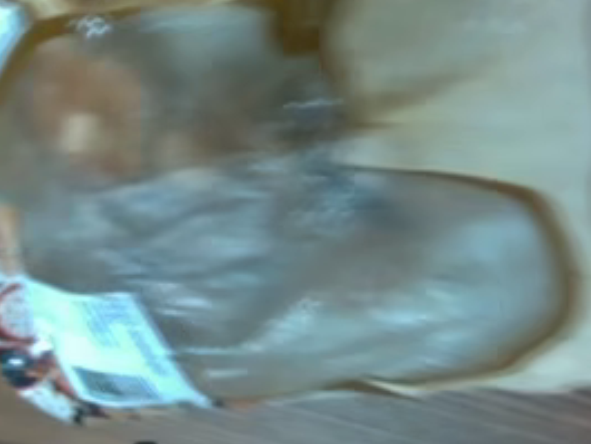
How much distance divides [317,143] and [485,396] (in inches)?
3.77

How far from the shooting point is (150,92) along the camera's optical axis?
0.511 ft

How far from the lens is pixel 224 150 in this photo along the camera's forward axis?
0.157m

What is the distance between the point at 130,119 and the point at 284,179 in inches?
1.44

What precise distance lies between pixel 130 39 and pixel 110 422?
13.8 cm

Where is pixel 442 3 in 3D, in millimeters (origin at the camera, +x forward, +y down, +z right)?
(151, -44, 29)

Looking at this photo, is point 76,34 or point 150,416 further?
point 150,416

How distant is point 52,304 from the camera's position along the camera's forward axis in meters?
0.169

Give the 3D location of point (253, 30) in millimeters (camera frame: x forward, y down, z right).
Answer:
(153, -41, -9)

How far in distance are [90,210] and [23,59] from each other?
3.7cm

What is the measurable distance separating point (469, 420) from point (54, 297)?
12.2 cm

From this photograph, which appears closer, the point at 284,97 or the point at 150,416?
the point at 284,97

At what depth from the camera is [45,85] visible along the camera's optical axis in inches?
6.17

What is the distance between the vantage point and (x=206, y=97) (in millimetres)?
156

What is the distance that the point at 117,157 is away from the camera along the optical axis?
0.159 metres

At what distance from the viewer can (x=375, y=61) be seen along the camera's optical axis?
6.11 inches

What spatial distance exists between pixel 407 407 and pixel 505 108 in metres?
0.097

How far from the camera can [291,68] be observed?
6.12 inches

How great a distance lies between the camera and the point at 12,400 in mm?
241

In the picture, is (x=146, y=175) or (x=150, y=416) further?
(x=150, y=416)

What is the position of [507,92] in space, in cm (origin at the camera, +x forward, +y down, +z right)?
(15.6, -2.7, 4.3)
